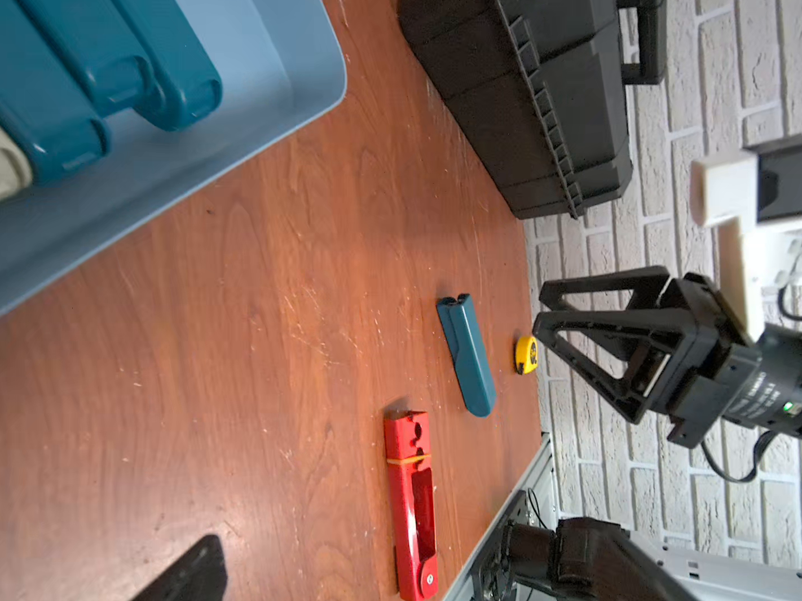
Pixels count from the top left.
> Quick one: depth of the black toolbox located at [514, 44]?
36.0 centimeters
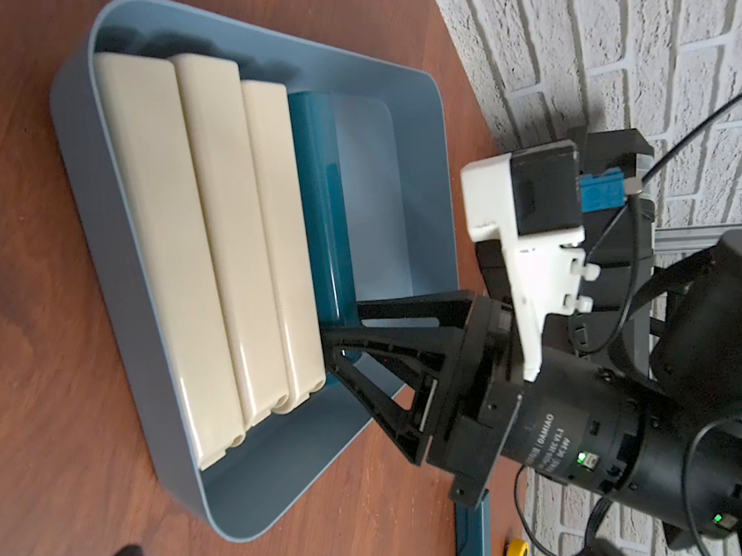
> Quick one: depth of the storage box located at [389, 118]?
35.5 centimeters
